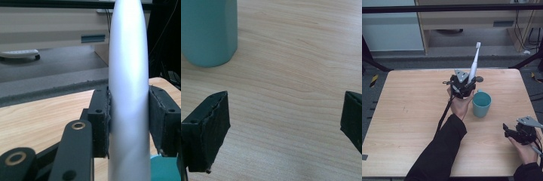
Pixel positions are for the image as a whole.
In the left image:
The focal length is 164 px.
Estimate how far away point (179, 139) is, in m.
0.075
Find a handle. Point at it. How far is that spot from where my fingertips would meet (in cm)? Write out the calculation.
Where the fingertips would meet: at (125, 101), depth ≈ 11.4 cm
Handle: at (129, 93), depth ≈ 9.2 cm
Ahead = object depth - fingertip depth = 9.2 - 11.4 = -2.2 cm
Right of the fingertips ≈ 0.0 cm
Down from the fingertips ≈ -0.6 cm
Distance = √(ahead² + right² + down²) = √((-2.2)² + 0.0² + (-0.6)²) = 2.3 cm
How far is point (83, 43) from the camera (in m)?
1.380
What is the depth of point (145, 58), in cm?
9.8
